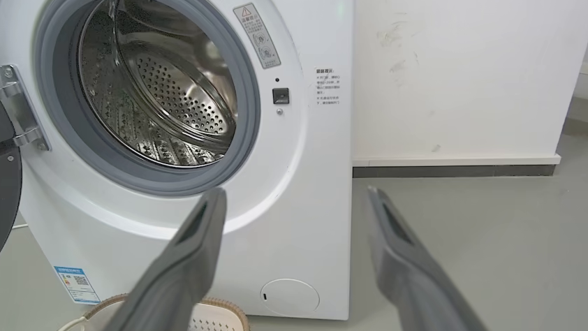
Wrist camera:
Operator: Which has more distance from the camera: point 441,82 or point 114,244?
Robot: point 441,82
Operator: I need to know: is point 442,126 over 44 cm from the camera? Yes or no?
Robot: yes
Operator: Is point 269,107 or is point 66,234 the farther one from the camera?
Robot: point 66,234
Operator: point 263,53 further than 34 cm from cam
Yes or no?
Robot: yes
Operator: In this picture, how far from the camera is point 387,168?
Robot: 116.9 cm
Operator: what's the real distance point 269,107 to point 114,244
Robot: 40.7 cm
